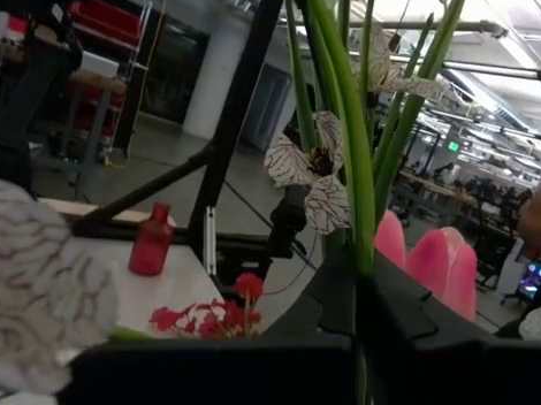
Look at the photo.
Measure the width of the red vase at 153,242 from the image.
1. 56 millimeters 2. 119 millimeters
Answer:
1. 56 millimeters
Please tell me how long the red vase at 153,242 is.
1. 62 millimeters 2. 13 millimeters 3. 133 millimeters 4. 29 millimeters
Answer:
3. 133 millimeters
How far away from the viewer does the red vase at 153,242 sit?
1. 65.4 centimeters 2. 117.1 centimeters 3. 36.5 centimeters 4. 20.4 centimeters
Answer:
1. 65.4 centimeters
